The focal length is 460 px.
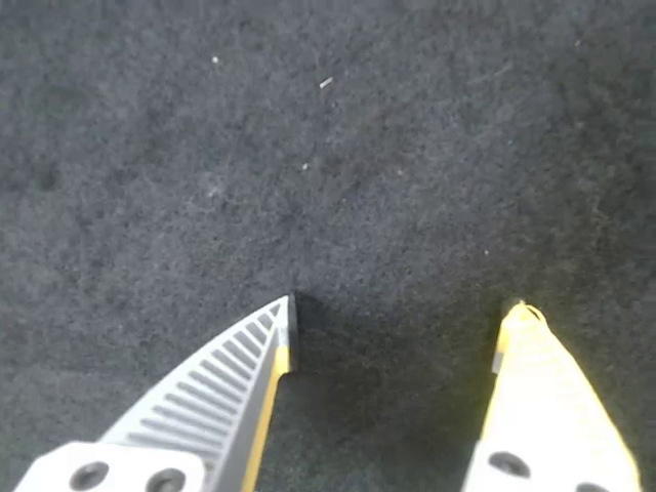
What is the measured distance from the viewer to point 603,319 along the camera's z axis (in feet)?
0.412

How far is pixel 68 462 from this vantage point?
0.070 m

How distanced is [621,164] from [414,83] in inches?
2.19

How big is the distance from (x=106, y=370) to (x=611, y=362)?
0.469ft

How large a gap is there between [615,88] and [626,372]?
2.99 inches

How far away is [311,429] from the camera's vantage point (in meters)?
0.138

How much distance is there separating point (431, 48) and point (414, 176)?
3.1cm

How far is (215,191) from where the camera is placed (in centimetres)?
12.2

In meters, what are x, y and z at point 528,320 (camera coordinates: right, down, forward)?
(0.049, 0.018, 0.113)

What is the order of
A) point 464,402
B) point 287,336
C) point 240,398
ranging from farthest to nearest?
1. point 464,402
2. point 287,336
3. point 240,398

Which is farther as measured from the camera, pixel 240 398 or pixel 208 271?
pixel 208 271

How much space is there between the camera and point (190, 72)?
0.381 feet

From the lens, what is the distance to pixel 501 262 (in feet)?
0.405

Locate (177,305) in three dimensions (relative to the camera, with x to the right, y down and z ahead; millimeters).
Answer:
(-42, 16, 130)

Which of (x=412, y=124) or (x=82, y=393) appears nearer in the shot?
(x=412, y=124)

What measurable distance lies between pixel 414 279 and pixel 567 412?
5.1 cm

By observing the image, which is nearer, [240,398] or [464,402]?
[240,398]

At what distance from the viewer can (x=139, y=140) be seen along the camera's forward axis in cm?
12.1

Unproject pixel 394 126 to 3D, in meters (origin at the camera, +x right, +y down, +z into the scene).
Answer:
(0.017, -0.030, 0.117)

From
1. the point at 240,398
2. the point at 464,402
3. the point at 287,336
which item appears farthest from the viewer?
the point at 464,402

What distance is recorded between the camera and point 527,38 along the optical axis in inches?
4.31

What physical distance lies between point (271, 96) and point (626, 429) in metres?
0.135

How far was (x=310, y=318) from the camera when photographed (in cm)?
13.0
